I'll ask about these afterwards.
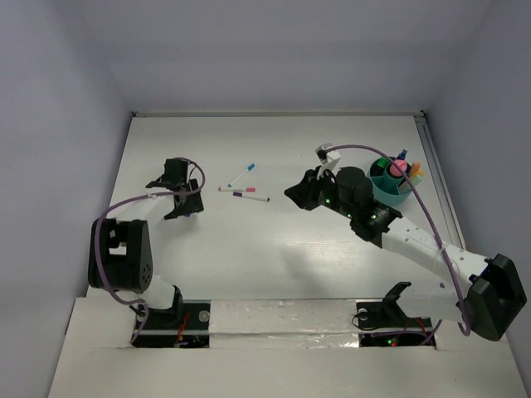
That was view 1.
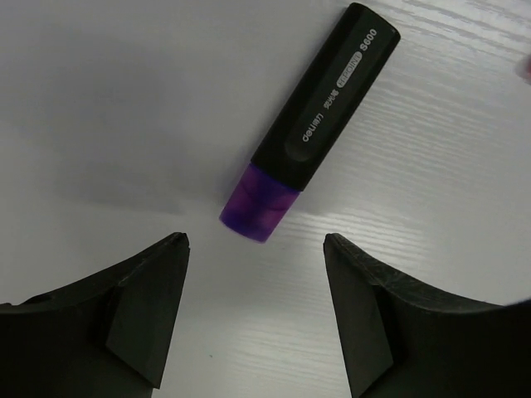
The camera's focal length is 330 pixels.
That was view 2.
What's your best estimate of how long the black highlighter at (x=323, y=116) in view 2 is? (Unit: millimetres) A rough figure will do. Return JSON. {"value_mm": 102}
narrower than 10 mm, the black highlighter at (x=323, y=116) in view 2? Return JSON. {"value": false}
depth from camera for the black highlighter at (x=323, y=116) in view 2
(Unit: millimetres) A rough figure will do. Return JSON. {"value_mm": 130}
